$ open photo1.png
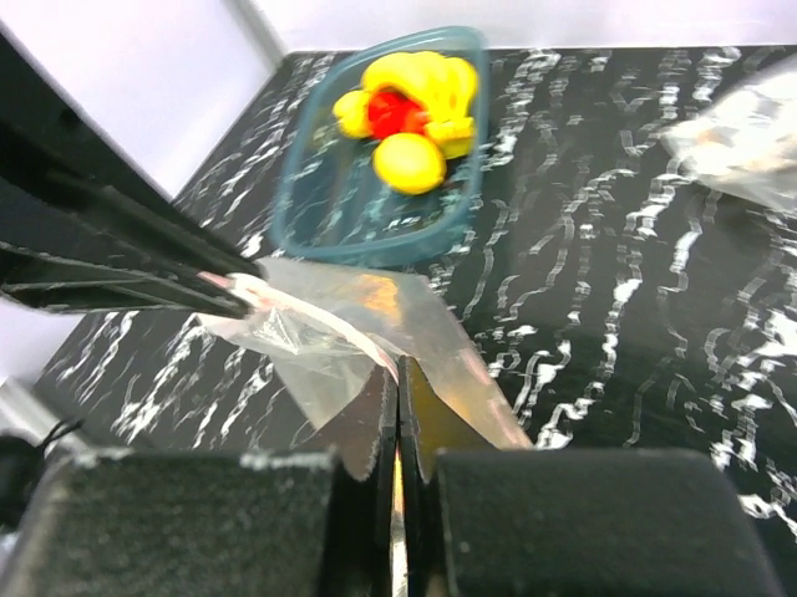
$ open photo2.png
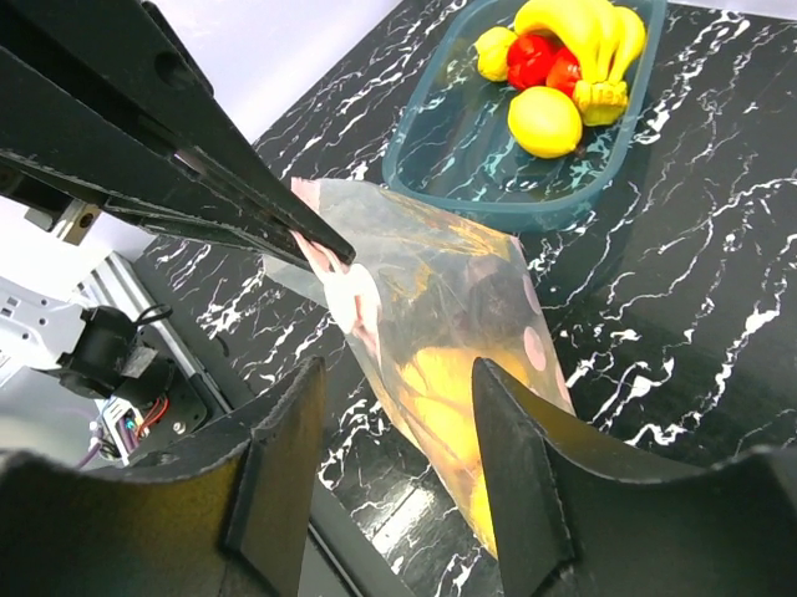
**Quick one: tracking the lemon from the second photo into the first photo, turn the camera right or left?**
left

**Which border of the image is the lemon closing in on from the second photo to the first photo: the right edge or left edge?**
left edge

